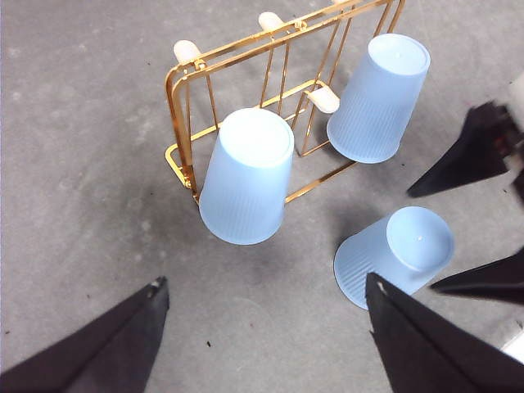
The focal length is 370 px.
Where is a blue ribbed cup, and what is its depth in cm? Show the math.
Pixel: (366, 128)
Edge pixels: (349, 82), (411, 113)
Apparent span = √((411 − 349)² + (113 − 82)²) = 69 px
Actual span ≈ 6.7 cm
Depth = focal length × actual span / apparent span = 370 × 6.7 / 69 = 35.9 cm
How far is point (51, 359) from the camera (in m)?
0.08
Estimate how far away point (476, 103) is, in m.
0.52
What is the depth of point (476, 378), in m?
0.07
